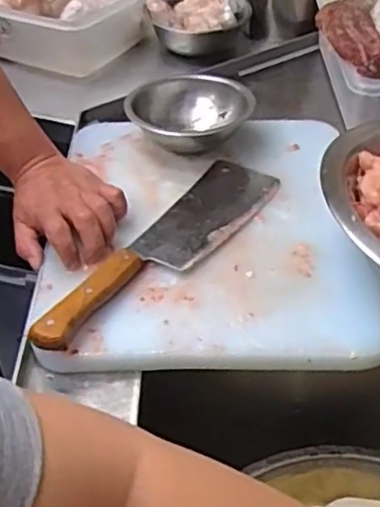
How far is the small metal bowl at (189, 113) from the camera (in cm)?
80.1
